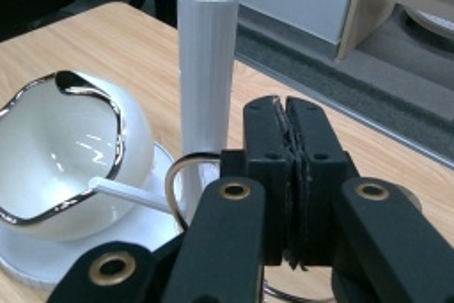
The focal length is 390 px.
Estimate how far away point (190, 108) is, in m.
0.148
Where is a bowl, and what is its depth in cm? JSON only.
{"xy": [68, 135], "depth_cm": 35.1}
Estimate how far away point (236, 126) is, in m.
0.454
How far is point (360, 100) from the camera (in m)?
1.512
